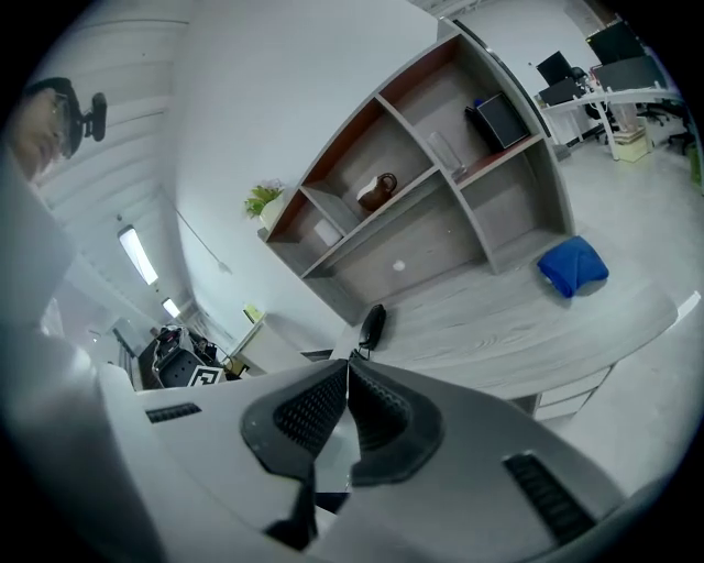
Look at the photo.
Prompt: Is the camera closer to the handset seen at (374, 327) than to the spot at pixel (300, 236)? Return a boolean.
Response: True

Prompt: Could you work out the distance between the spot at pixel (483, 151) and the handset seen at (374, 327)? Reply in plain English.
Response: The segment joining the spot at pixel (483, 151) and the handset seen at (374, 327) has a length of 64 centimeters.

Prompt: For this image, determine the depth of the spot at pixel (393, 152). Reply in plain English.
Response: Along the camera's viewing axis, the spot at pixel (393, 152) is 41 centimeters out.

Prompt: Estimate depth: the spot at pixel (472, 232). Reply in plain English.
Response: The distance between the lens and the spot at pixel (472, 232) is 47 centimeters.

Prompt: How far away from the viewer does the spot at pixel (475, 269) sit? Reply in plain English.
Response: The range from the camera to the spot at pixel (475, 269) is 47 centimeters.

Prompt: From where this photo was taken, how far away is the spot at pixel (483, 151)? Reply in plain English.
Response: The estimated depth of the spot at pixel (483, 151) from the camera is 31 centimeters.

